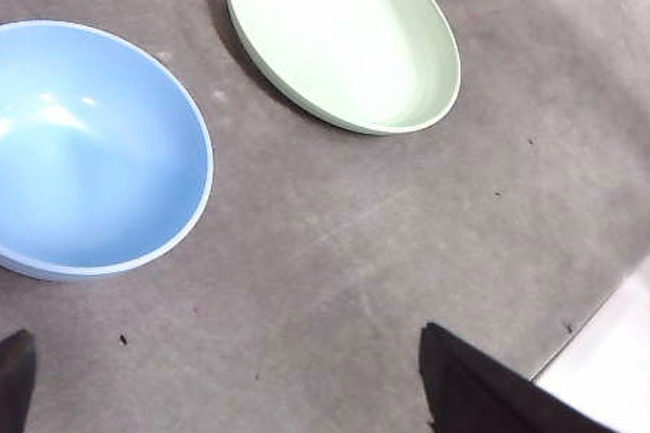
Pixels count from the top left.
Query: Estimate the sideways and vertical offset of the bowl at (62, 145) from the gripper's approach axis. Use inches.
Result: 3.6 in to the left and 1.1 in down
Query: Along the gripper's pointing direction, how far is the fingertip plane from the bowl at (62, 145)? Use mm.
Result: about 228 mm
